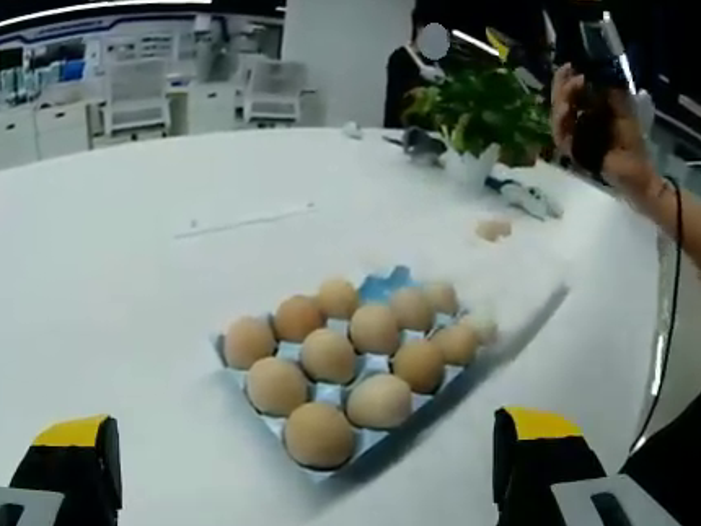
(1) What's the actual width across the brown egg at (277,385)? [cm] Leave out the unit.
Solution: 4.1
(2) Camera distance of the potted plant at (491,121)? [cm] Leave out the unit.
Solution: 66.0
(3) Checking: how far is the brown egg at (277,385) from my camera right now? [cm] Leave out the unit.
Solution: 21.8
